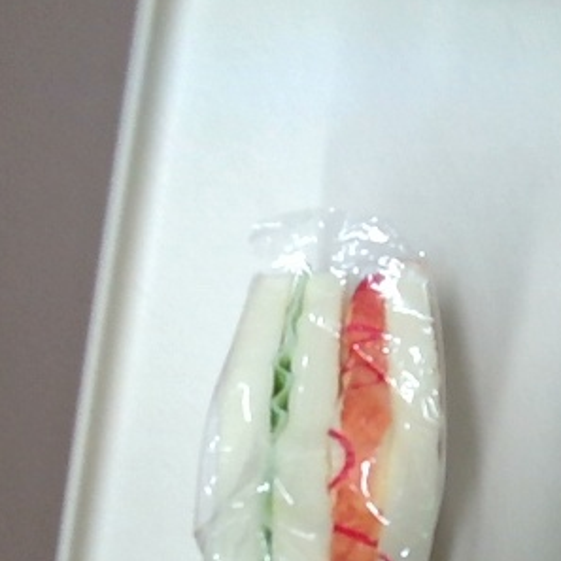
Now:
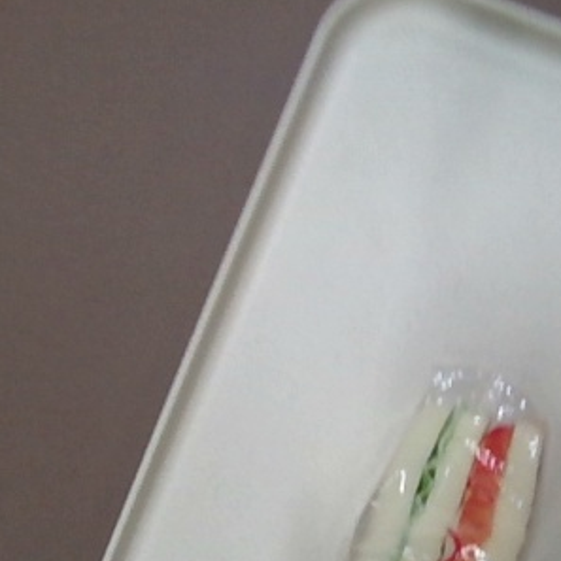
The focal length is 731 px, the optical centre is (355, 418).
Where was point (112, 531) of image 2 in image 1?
out of view
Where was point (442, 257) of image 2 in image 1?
[346, 209]
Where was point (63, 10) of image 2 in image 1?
out of view
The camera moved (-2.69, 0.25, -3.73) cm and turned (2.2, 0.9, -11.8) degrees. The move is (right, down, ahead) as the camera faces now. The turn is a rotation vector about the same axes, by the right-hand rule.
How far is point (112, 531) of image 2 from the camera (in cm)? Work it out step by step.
Match in image 1: out of view, so can't triangulate
Estimated depth ≈ 31.1 cm
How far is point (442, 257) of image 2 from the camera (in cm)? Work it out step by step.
Match in image 1: (346, 209)
Lens distortion: small
Without the rotation = (346, 209) rotated by (-2.2, -0.9, 11.8) degrees = (374, 240)
Shift in x = 374 − 442 = -68 px
Pixels from centre = 374 − 355 = 19 px
Depth = (focal length × move right − pixels from centre × move ahead) / shift = (731 × (-2.69) − 19 × (-3.73)) / (-68) = (-1966.39 − (-70.87)) / (-68) = -1895.52 / (-68) = 27.9 cm
